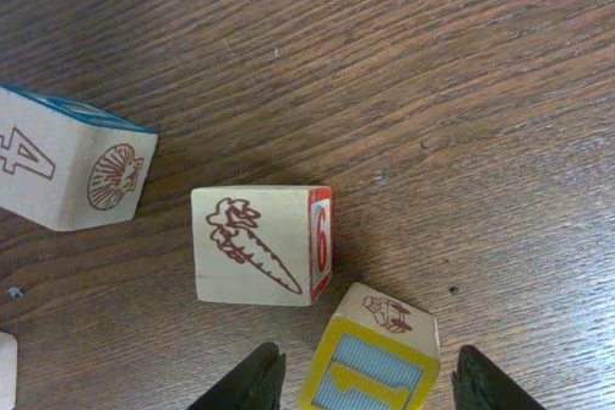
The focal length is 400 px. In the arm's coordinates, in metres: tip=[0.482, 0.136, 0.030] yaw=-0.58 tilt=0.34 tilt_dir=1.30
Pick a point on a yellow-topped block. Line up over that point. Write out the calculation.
Yellow-topped block: at (376, 361)
Where the gripper would land: (368, 354)
Offset right in the image: about 0.002 m
Offset up in the image: about -0.002 m
Image right, in the arm's axes = (cos(yaw), sin(yaw)) = (cos(-0.58), sin(-0.58)) = (0.836, -0.548)
Image up, in the arm's axes = (-sin(yaw), cos(yaw)) = (0.548, 0.836)
Move = offset right * image right + offset up * image up = 0.002 * (0.836, -0.548) + (-0.002) * (0.548, 0.836) = (0.001, -0.003) m
Goal = tip + move = (0.482, 0.136) + (0.001, -0.003) = (0.483, 0.133) m
Length of the move = sqrt(0.001^2 + (-0.003)^2) = 0.003 m
Lined up before the move (within 0.02 m)? 0.003 < 0.02, so yes
